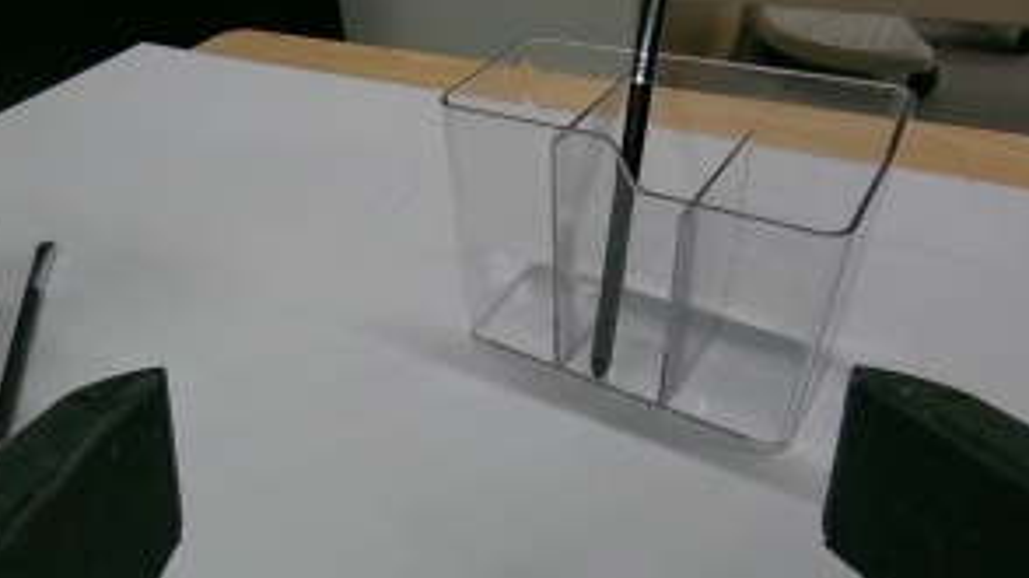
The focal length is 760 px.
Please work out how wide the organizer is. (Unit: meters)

approx. 0.127 m

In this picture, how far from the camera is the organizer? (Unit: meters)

approx. 0.246 m

